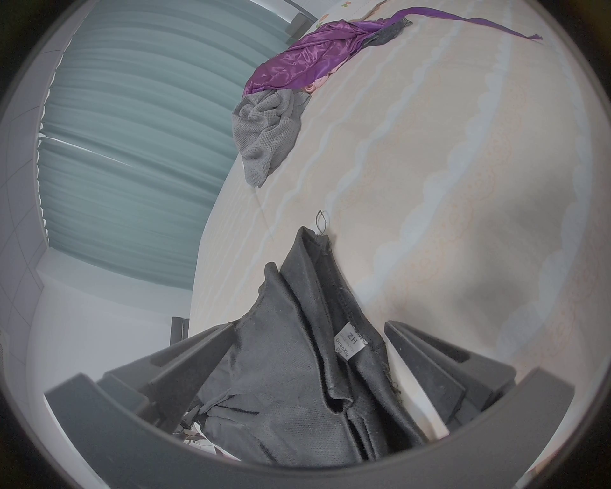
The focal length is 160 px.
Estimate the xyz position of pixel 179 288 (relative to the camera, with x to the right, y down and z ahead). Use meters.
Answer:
(-1.919, 0.658, 2.089)

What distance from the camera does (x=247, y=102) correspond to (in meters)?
0.259

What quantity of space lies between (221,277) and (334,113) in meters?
0.416

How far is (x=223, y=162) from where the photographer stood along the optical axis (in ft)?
4.288

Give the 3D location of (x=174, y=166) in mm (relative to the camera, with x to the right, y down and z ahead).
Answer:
(-1163, -701, 1141)

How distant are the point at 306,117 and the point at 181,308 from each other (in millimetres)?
2667

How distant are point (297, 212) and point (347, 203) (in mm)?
71

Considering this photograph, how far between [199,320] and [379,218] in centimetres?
70.5

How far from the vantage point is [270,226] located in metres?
0.232

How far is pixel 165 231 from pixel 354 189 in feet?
6.914

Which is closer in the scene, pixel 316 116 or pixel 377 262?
pixel 377 262

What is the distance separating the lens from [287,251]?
0.592 ft

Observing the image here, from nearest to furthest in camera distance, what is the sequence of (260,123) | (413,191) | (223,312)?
(413,191)
(260,123)
(223,312)

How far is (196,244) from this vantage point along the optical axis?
176.8 cm

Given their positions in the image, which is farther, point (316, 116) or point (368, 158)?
point (316, 116)

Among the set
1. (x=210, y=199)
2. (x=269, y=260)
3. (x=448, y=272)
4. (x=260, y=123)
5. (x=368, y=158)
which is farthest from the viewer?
(x=210, y=199)

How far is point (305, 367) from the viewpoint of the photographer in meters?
0.098

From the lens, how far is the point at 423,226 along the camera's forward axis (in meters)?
0.082

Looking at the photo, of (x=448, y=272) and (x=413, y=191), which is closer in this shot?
(x=448, y=272)

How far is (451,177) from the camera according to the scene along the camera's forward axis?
0.072 meters

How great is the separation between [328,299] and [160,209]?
1.965m

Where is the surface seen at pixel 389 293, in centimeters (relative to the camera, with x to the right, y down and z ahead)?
(4.9, 2.8, 8.8)

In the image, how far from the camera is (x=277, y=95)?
260mm
